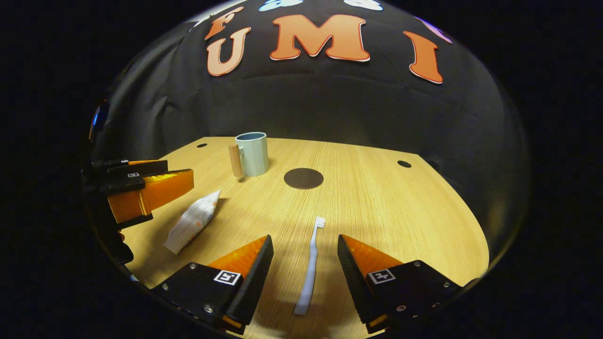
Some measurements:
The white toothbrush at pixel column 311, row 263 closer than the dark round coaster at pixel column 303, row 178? Yes
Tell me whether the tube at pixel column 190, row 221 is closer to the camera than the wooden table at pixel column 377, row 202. Yes
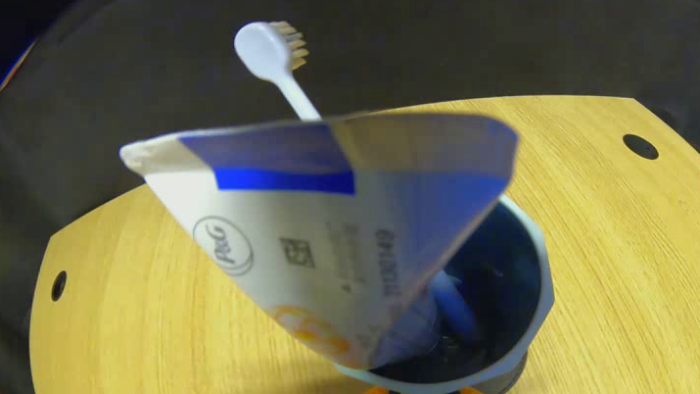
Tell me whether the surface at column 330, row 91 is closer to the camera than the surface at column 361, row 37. No
